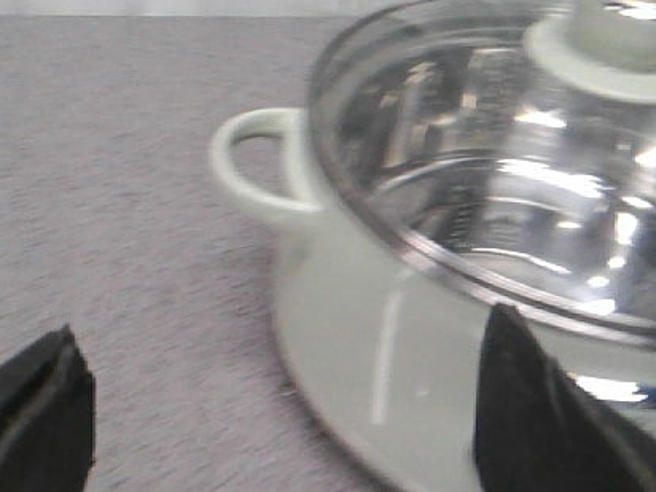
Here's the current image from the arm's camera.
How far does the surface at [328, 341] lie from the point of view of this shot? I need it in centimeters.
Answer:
Approx. 30.9 centimeters
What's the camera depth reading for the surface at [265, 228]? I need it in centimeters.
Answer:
Approx. 46.7 centimeters
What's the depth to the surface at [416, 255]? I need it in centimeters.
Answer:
Approx. 25.7 centimeters
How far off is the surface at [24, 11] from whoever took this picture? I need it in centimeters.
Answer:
Approx. 64.3 centimeters
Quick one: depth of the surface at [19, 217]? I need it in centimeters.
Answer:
Approx. 45.5 centimeters
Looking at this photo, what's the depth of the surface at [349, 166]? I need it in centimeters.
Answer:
Approx. 28.6 centimeters
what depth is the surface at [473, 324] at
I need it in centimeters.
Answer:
Approx. 25.2 centimeters
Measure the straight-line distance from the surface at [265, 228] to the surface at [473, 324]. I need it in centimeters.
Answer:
Approx. 23.4 centimeters
